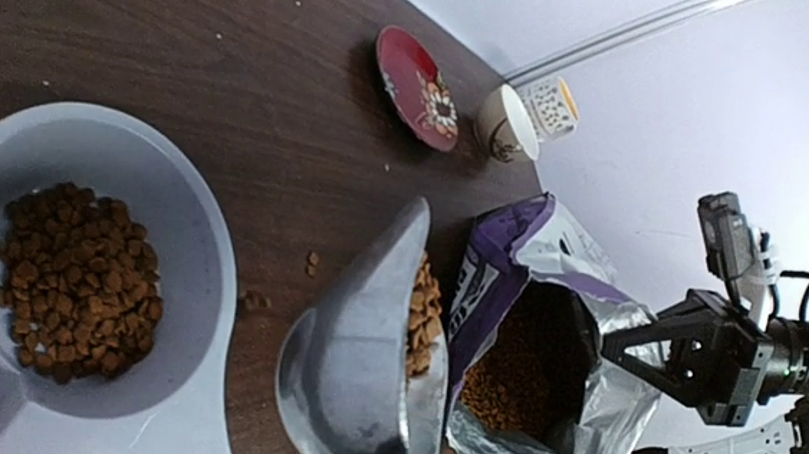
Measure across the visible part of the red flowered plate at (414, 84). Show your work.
True size ≈ 15.5 cm
Opposite edges: (386, 27), (447, 149)
Size in the image = √((447 - 386)² + (149 - 27)²) = 136 px
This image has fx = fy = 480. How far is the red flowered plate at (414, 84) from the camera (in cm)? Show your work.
Distance = focal length × true size / size in the image = 480 × 15.5 / 136 = 54.7 cm
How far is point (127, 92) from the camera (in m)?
0.242
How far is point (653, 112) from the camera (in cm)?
84.4
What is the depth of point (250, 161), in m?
0.312
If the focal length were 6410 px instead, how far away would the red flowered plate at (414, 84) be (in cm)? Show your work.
Distance = focal length × true size / size in the image = 6410 × 15.5 / 136 = 730.6 cm
